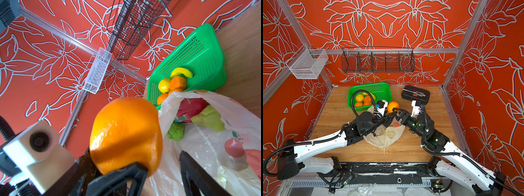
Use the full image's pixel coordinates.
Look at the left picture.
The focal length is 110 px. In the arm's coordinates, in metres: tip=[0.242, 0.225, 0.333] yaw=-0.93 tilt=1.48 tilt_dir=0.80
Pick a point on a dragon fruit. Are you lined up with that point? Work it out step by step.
Dragon fruit: pixel (191, 107)
Going straight down, the gripper lands at: (134, 157)
Gap right in the image: about -0.038 m (measured in the arm's xy plane; from this camera angle, the point appears right of the landing spot)
Gap up in the image: about 0.217 m
Image right, in the arm's axes = (cos(yaw), sin(yaw)) = (cos(-0.93), sin(-0.93)) = (0.598, -0.802)
Image up, in the arm's axes = (-sin(yaw), cos(yaw)) = (0.802, 0.598)
Move = gap right * image right + gap up * image up = -0.038 * (0.598, -0.802) + 0.217 * (0.802, 0.598) = (0.151, 0.160) m
New position = tip + move = (0.242, 0.225) + (0.151, 0.160) = (0.393, 0.385) m
Distance to move = sqrt(0.151^2 + 0.160^2) = 0.220 m
Lined up (within 0.02 m)? 0.220 >= 0.02, so no
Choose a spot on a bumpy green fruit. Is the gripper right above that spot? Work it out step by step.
Bumpy green fruit: pixel (175, 131)
Going straight down, the gripper lands at: (134, 157)
Gap right in the image: about -0.144 m (measured in the arm's xy plane; from this camera angle, the point appears right of the landing spot)
Gap up in the image: about 0.203 m
Image right, in the arm's axes = (cos(yaw), sin(yaw)) = (cos(-0.93), sin(-0.93)) = (0.598, -0.802)
Image up, in the arm's axes = (-sin(yaw), cos(yaw)) = (0.802, 0.598)
Move = gap right * image right + gap up * image up = -0.144 * (0.598, -0.802) + 0.203 * (0.802, 0.598) = (0.077, 0.237) m
New position = tip + move = (0.242, 0.225) + (0.077, 0.237) = (0.319, 0.462) m
Distance to move = sqrt(0.077^2 + 0.237^2) = 0.249 m
Lined up (within 0.02 m)? 0.249 >= 0.02, so no
